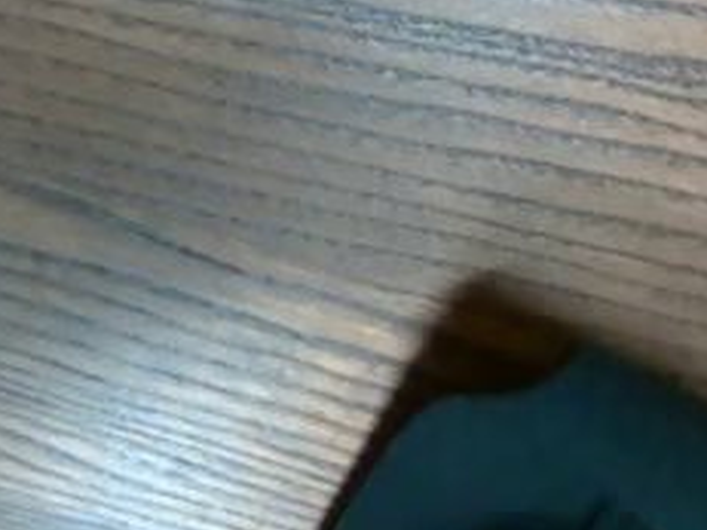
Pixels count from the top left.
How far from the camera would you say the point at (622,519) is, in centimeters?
23.0 centimeters, roughly.

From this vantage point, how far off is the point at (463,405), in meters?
Its depth is about 0.197 meters.

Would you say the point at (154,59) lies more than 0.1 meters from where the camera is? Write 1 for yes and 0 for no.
1

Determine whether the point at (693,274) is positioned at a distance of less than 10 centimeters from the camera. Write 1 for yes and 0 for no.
0

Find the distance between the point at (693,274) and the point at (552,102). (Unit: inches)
About 2.0 inches, straight-line.

